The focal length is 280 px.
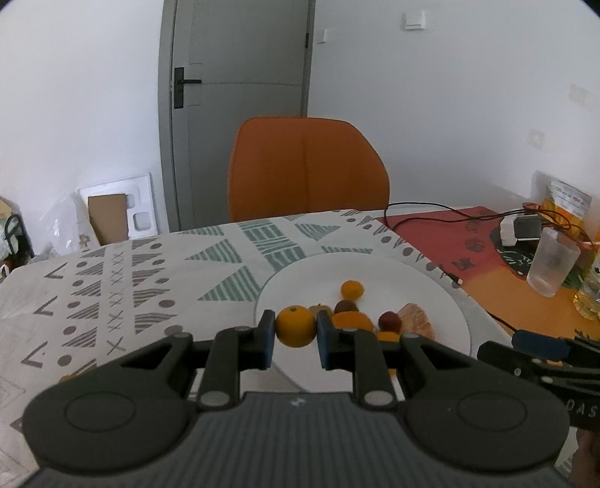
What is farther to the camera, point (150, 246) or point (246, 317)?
point (150, 246)

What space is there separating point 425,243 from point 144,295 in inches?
17.61

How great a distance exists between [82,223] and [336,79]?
154.0cm

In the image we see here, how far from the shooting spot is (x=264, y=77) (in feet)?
4.48

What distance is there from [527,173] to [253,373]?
0.82m

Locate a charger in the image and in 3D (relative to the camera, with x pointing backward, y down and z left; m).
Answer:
[519,229], at (-0.450, -0.045, -0.467)

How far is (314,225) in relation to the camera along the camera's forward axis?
18.43 inches

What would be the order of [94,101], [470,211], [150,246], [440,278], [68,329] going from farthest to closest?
[94,101]
[470,211]
[150,246]
[440,278]
[68,329]

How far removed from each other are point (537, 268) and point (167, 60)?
1.67 meters

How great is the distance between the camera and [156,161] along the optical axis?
4.437 feet

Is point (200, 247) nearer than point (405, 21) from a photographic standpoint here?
Yes

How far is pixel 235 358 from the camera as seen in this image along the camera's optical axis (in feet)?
0.26

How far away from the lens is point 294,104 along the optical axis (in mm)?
1524

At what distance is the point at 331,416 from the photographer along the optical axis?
0.05 metres

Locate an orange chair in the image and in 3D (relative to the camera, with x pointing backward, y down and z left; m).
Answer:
(306, 169), at (-0.752, -0.225, -0.023)

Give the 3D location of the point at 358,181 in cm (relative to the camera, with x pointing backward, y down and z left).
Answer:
(-77.3, -19.8, -17.4)

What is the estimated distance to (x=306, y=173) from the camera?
29.69 inches

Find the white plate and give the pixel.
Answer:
(413, 289)

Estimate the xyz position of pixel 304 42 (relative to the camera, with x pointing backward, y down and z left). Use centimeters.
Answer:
(-133.6, -125.3, -3.9)

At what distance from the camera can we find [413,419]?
49 millimetres
